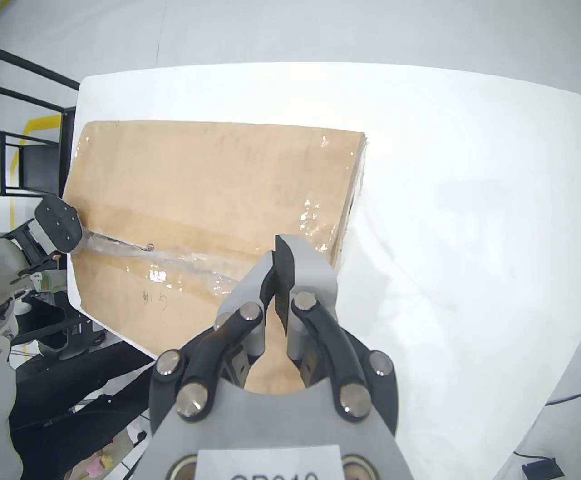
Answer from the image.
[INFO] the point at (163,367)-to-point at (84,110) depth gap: 433 mm
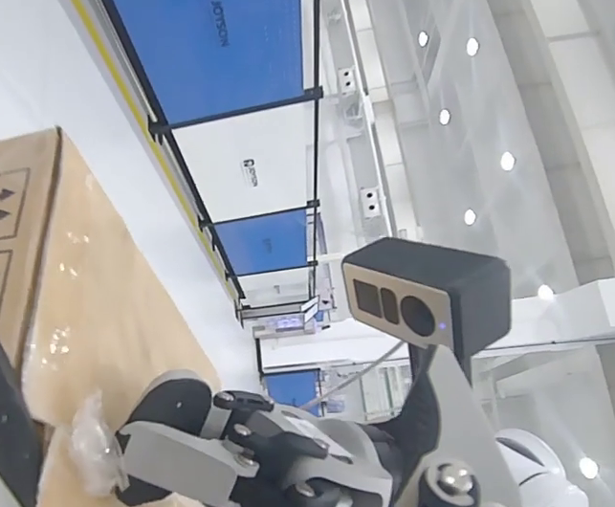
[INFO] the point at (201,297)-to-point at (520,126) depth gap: 2523 mm
